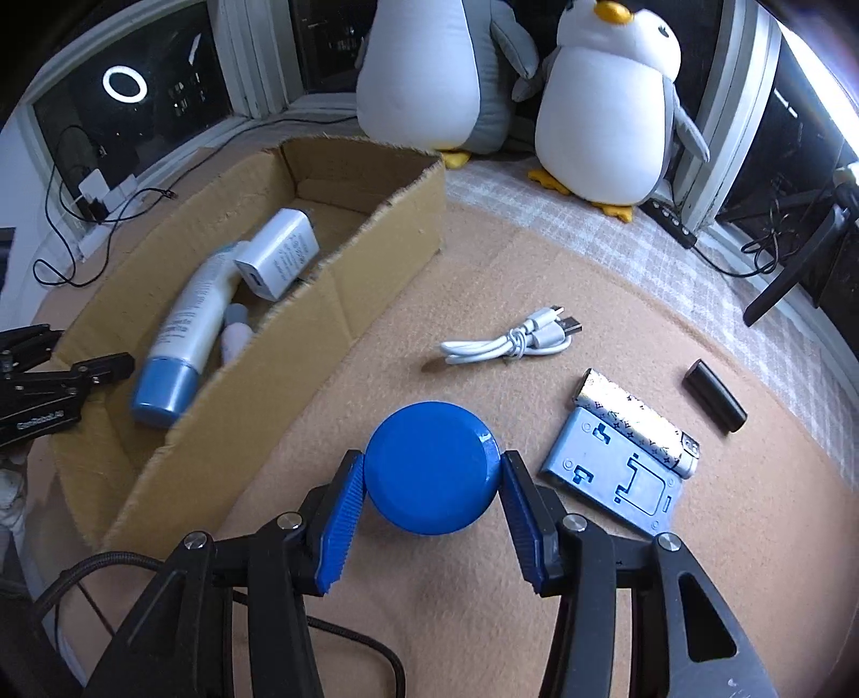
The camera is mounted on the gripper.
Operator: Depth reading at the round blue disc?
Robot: 11.0 cm.
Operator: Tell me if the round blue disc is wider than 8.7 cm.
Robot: No.
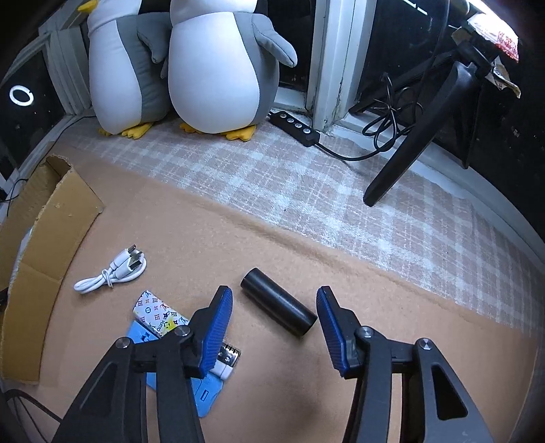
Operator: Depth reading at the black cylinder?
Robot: 12.0 cm.
